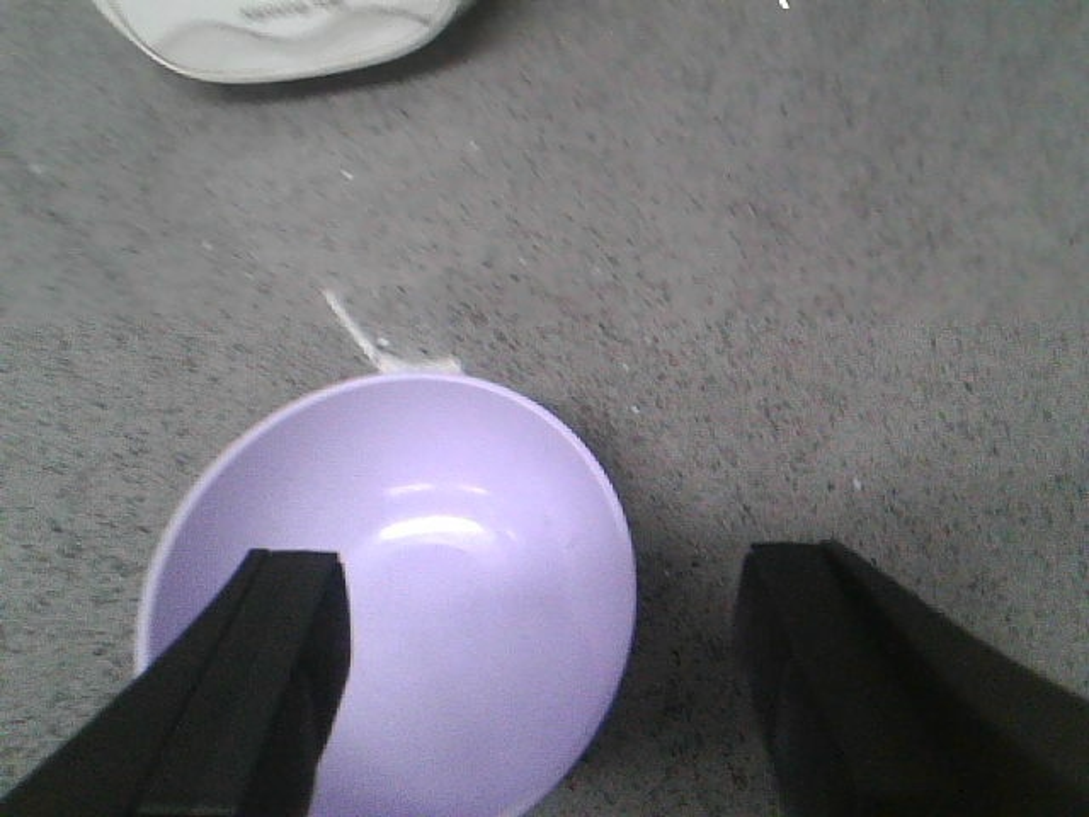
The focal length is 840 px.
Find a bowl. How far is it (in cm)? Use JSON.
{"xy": [470, 518], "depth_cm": 27.6}
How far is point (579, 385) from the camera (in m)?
0.32
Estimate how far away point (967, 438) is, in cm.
30.3
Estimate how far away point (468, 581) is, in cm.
26.8
